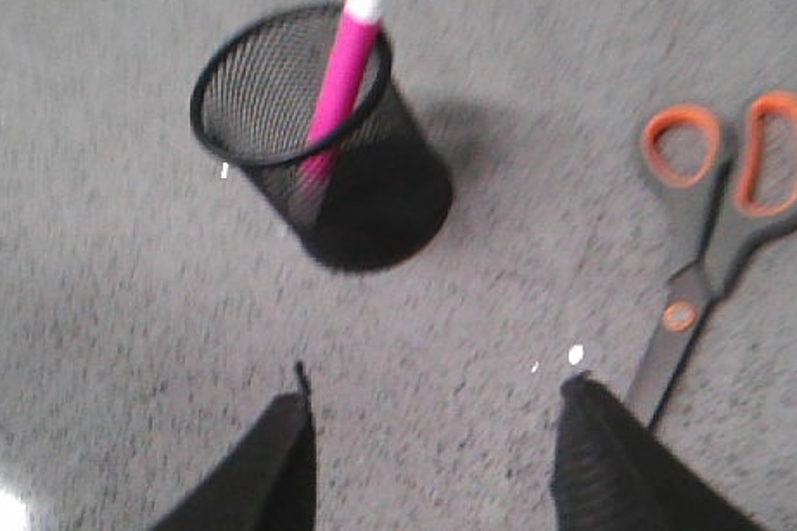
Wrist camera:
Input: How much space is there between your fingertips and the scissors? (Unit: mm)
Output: 259 millimetres.
